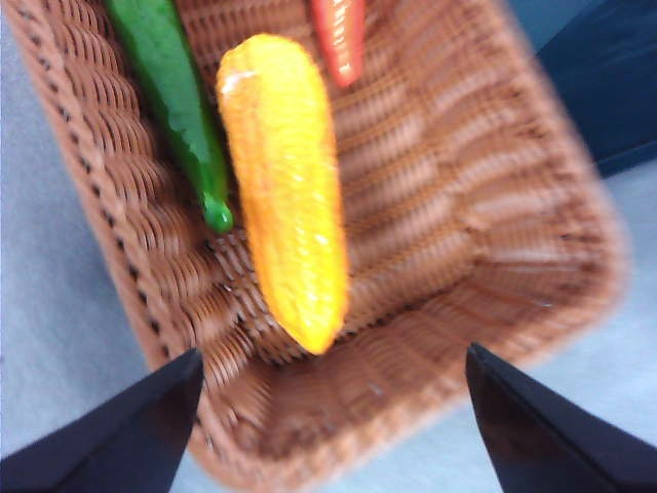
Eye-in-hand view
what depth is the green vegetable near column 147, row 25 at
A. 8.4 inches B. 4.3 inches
A. 8.4 inches
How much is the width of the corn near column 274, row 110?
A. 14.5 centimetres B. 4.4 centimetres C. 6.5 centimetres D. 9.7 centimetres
B. 4.4 centimetres
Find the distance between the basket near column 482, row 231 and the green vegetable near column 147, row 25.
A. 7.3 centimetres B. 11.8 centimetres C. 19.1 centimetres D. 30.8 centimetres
C. 19.1 centimetres
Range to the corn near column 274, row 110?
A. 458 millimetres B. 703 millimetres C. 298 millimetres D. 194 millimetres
D. 194 millimetres
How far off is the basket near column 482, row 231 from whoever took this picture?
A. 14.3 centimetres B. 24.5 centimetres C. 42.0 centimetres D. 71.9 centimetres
B. 24.5 centimetres
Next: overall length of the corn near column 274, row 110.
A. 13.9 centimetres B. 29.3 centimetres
A. 13.9 centimetres
